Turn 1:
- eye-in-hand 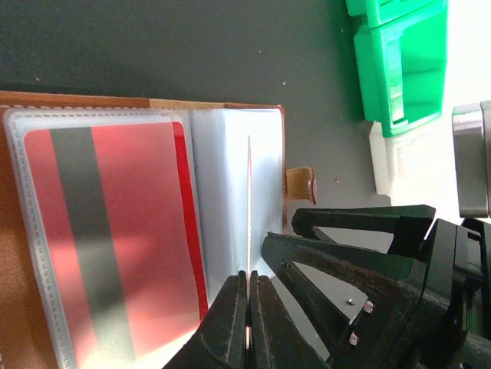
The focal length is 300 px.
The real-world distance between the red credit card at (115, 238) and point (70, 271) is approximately 1.5cm.
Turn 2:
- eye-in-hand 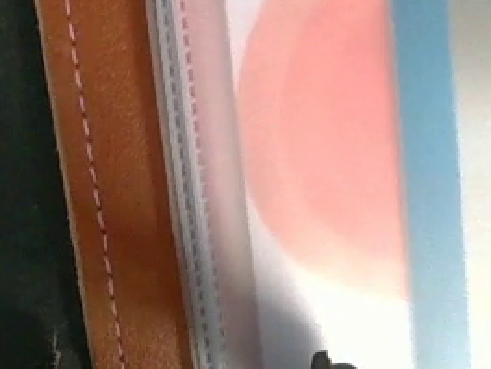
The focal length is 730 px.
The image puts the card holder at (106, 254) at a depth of 9.4cm.
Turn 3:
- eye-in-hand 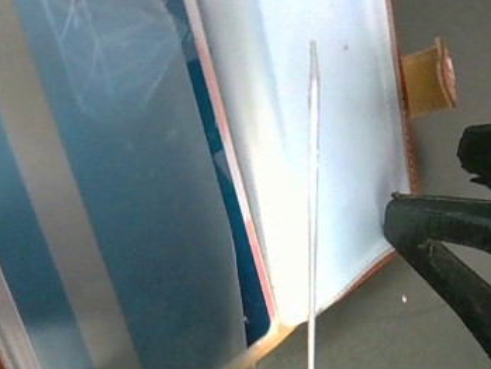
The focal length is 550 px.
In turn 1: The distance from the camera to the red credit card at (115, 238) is 9.3cm.
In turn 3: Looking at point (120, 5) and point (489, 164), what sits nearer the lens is point (120, 5).
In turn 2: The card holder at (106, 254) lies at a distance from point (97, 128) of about 1.6cm.
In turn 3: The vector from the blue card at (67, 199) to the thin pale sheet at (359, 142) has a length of 8.9cm.
